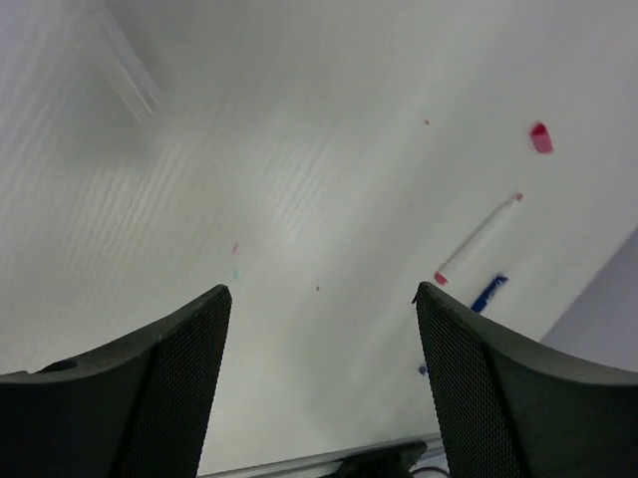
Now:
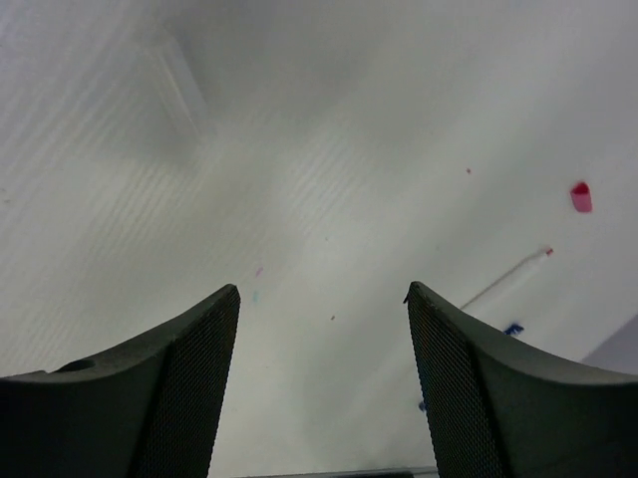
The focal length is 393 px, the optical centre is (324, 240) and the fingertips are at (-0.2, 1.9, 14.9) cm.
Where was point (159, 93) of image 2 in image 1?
[101, 69]
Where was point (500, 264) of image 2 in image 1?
[474, 215]
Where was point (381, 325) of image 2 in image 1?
[367, 292]
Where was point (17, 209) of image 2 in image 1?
out of view
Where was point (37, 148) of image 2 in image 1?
out of view
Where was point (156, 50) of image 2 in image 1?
[90, 21]
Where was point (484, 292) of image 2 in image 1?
[463, 246]
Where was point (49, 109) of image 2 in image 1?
out of view
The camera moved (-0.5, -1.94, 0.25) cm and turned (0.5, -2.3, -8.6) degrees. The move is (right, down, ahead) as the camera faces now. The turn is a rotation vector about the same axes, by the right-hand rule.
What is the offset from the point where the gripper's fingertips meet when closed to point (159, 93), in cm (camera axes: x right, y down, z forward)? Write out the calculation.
Match in image 1: (101, 69)
Lens distortion: small
With the camera's turn undone = (101, 69) rotated by (-0.5, 2.3, 8.6) degrees = (149, 47)
Disparity in y = 47 - 93 = -46 px
Pixels from centre = 47 - 240 = -193 px
Depth = (focal length × move down - pixels from centre × move ahead) / disparity = (393 × (-1.94) - (-193) × 0.25) / (-46) = (-762.42 - (-48.25)) / (-46) = -714.17 / (-46) = 15.5 cm
Right of the camera = (x - centre x) × depth / focal length = (159 - 324) × 15.5 / 393 = -6.5 cm
Down from the camera = (y - centre y) × depth / focal length = (93 - 240) × 15.5 / 393 = -5.8 cm
From the fingertips = (right, down, depth) - fingertips = (-6.5, -5.8, 15.5) - (-0.2, 1.9, 14.9) = (-6.3, -7.7, 0.6) cm
If I closed now, would that point be between the fingertips? no
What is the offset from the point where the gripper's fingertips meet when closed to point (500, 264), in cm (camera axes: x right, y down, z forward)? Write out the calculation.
Match in image 1: (474, 215)
Lens distortion: small
With the camera's turn undone = (474, 215) rotated by (-0.5, 2.3, 8.6) degrees = (494, 242)
Disparity in y = 242 - 264 = -22 px
Pixels from centre = 242 - 240 = 2 px
Depth = (focal length × move down - pixels from centre × move ahead) / disparity = (393 × (-1.94) - 2 × 0.25) / (-22) = (-762.42 - 0.5) / (-22) = -762.92 / (-22) = 34.7 cm
Right of the camera ≈ 15.7 cm
Down from the camera ≈ 2.1 cm
From the fingertips = (right, down, depth) - fingertips = (15.7, 2.1, 34.7) - (-0.2, 1.9, 14.9) = (15.9, 0.2, 19.8) cm
If I closed now, would that point be between the fingertips? no
